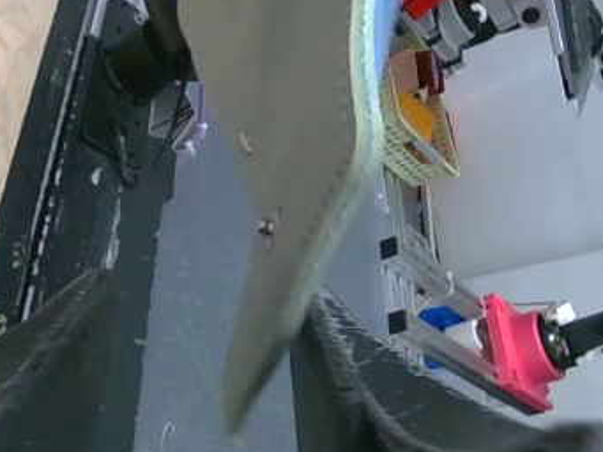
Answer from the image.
Checking: how far is the surface at [396, 150] from my camera right now? No need to be exact. Don't use digits.

one hundred five centimetres

From the camera's viewpoint, is the surface at [129, 191] closer in than the surface at [206, 138]? True or false?

true

closer to camera: the surface at [534, 94] or the surface at [352, 106]?

the surface at [352, 106]

The surface at [358, 52] is how far from the camera? No need to be exact. Don't use digits.

eleven centimetres

